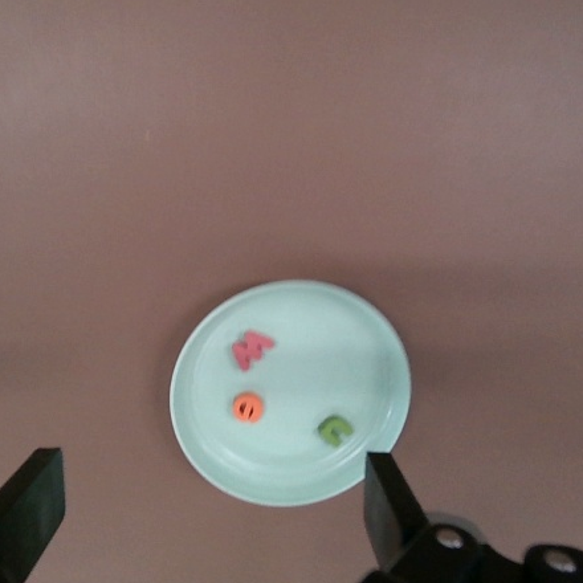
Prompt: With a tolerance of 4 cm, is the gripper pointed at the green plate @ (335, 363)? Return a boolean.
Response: False

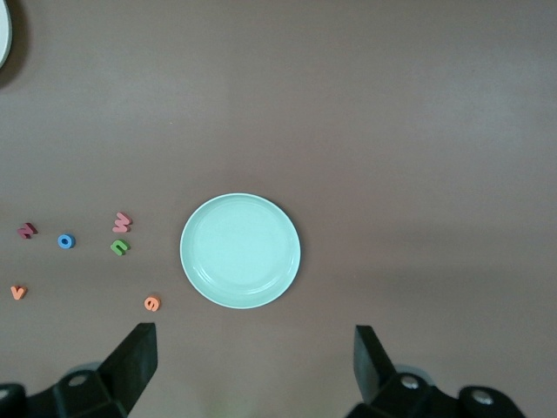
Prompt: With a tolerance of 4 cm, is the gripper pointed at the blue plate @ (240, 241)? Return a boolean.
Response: False

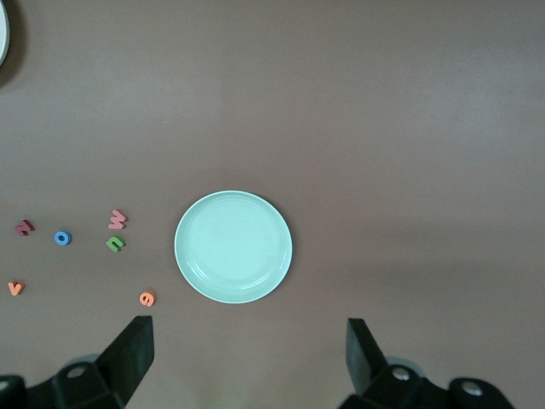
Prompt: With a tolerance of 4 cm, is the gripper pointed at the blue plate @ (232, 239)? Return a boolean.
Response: False

